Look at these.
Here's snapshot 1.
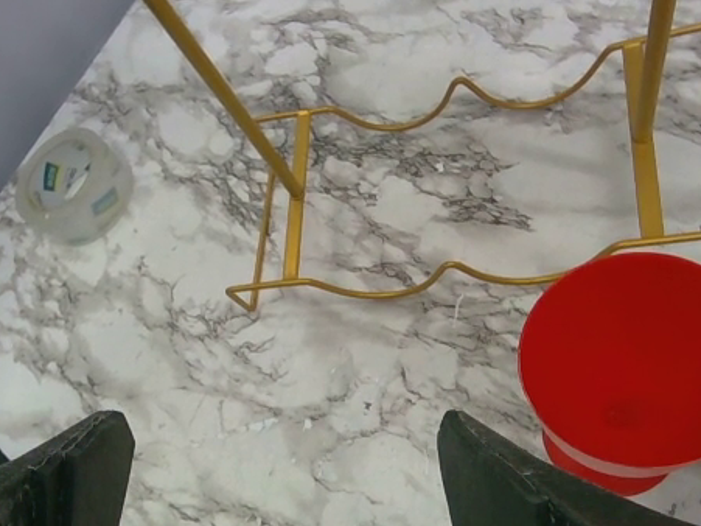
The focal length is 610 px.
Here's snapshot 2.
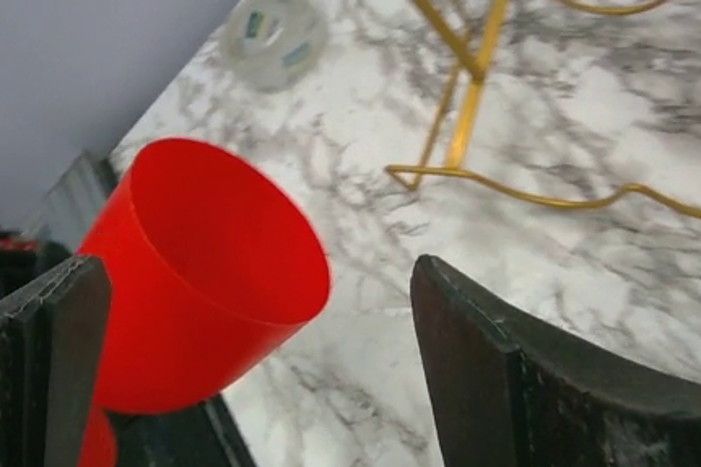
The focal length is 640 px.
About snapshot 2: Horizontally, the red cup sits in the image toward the left.
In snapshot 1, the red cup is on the right.
